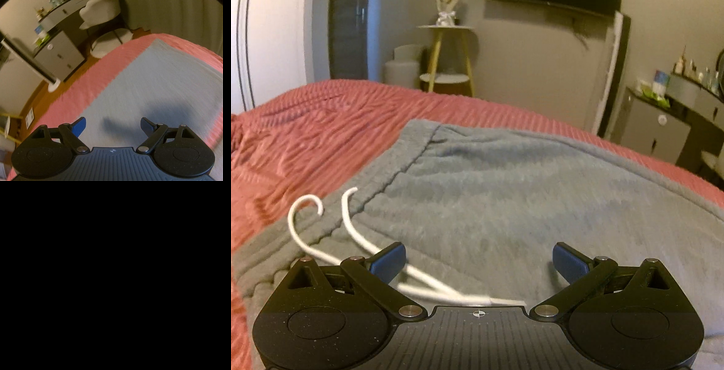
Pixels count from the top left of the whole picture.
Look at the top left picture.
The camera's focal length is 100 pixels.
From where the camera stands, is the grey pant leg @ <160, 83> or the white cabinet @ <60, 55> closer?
The grey pant leg

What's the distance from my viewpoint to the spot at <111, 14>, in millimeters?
~682 mm

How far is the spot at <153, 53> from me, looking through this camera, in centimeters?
~29.2 cm

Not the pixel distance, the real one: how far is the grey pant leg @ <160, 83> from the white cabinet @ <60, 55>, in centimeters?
~100.1 cm

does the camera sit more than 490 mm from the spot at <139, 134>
Nope

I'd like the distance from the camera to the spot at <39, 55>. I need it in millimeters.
~754 mm

